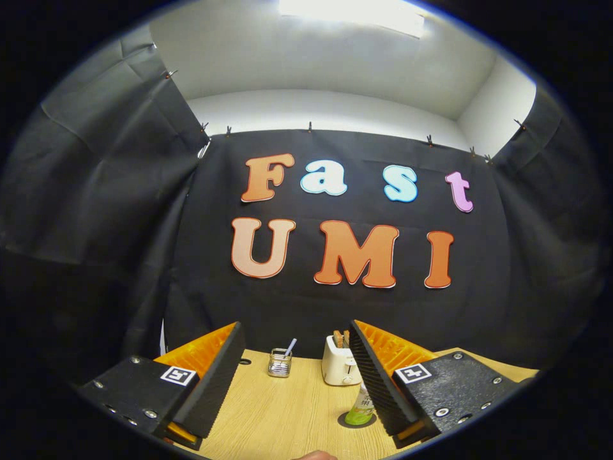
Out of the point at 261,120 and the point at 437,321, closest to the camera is the point at 437,321.
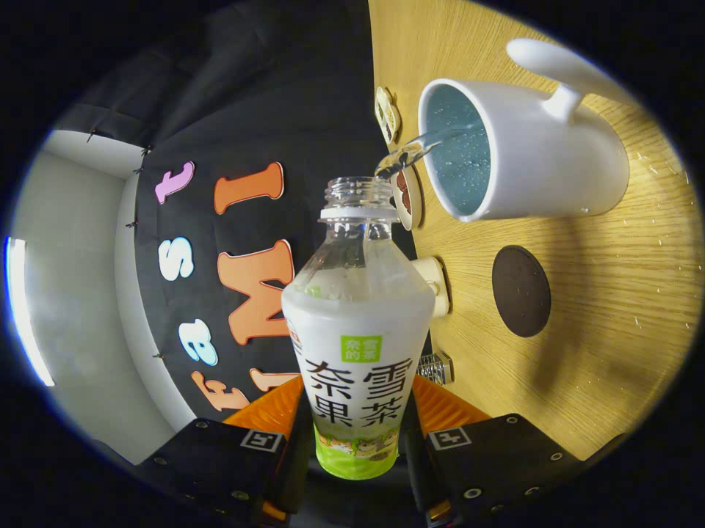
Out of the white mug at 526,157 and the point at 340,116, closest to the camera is the white mug at 526,157.
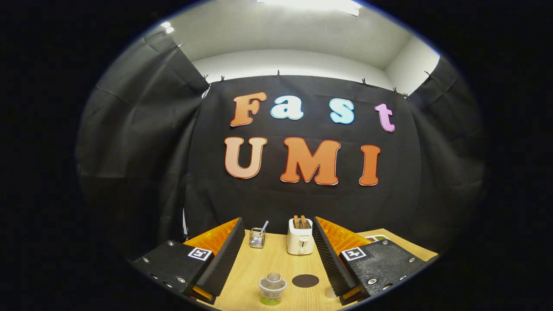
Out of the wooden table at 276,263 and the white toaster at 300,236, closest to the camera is the wooden table.
